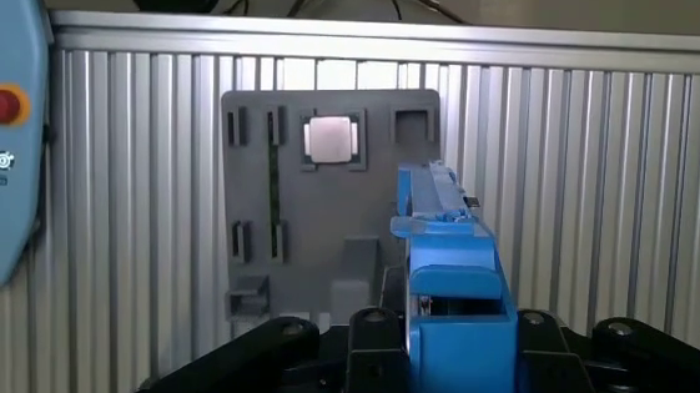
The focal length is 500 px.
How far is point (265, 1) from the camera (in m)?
1.26
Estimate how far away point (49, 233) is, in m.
0.48
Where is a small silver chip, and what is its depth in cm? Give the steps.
Location: (330, 140)
Endpoints: (303, 140), (359, 140)
Size in pixels = 359 - 303 = 56 px
True size ~ 5.1 cm
Depth = focal length * true size / size in pixels = 500 * 5.1 / 56 = 45.5 cm
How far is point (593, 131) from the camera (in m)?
0.48
